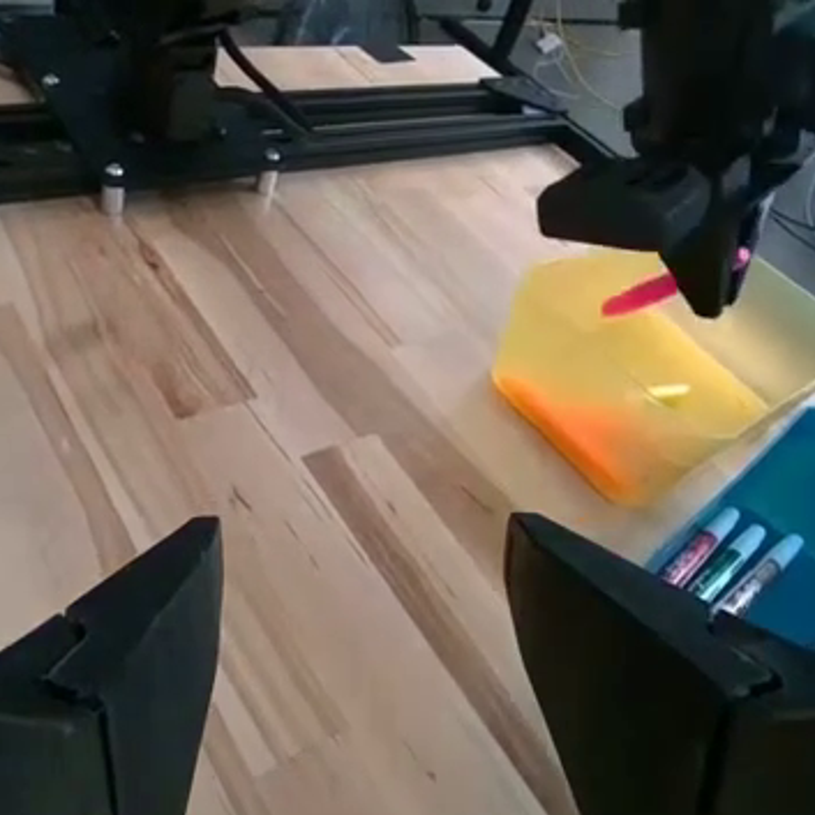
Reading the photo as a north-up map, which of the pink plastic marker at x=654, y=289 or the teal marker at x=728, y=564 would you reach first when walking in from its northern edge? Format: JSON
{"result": "the pink plastic marker"}
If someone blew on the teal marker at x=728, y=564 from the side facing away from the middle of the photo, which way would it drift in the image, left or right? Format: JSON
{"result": "left"}
